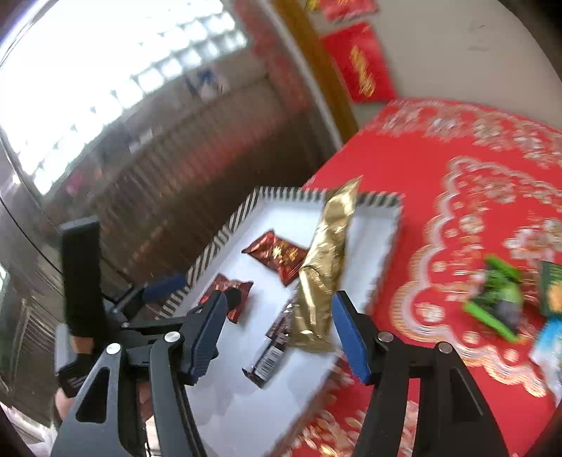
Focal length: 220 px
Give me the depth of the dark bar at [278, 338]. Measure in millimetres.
187 mm
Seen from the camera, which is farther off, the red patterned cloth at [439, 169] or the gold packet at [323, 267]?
the red patterned cloth
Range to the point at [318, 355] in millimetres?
167 mm
